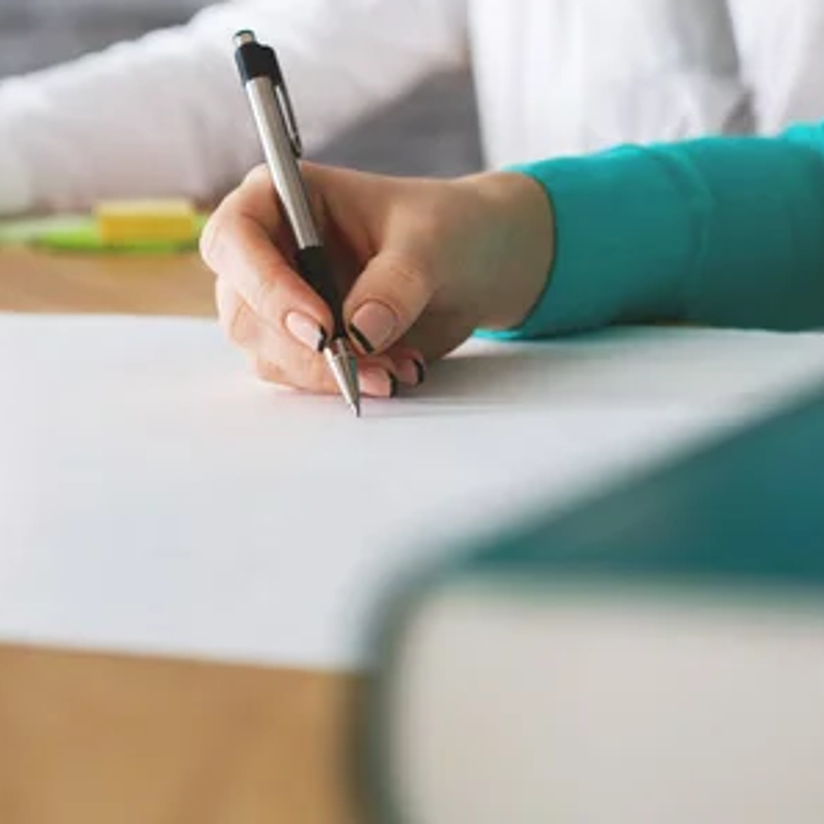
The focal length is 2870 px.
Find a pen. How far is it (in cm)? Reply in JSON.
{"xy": [297, 200], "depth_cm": 98.9}
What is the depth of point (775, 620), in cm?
65.8
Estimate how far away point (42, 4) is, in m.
1.959
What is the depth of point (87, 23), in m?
1.944
